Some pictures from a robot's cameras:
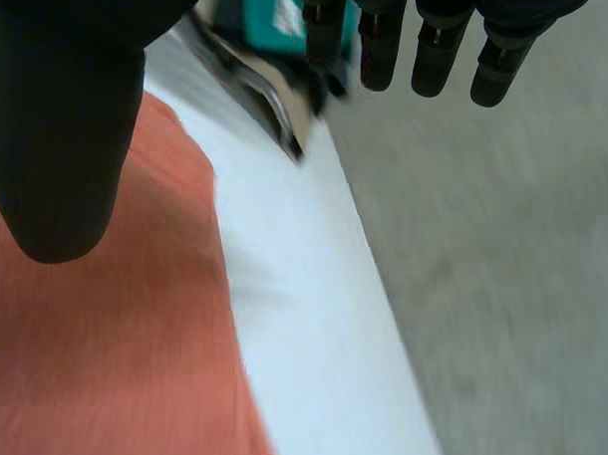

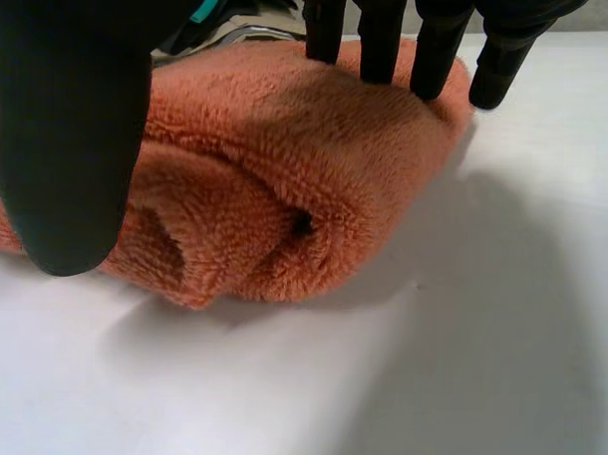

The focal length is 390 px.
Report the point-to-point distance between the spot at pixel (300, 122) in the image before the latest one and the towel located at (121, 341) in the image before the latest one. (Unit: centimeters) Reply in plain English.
It comes to 38 cm.

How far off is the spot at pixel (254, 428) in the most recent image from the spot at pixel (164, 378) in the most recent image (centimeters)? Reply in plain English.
approx 5 cm

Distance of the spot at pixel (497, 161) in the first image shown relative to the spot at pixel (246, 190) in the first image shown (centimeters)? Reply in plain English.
About 46 cm apart.

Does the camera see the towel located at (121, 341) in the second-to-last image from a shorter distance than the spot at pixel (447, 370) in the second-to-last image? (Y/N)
Y.

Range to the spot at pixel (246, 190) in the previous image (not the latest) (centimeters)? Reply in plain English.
Approximately 40 cm.

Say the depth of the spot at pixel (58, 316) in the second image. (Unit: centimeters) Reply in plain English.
Somewhere near 22 cm.

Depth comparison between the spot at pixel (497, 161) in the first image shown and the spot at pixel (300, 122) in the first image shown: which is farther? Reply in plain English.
The spot at pixel (497, 161) in the first image shown lies farther out.

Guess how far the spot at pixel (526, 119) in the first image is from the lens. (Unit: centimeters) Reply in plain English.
About 64 cm.

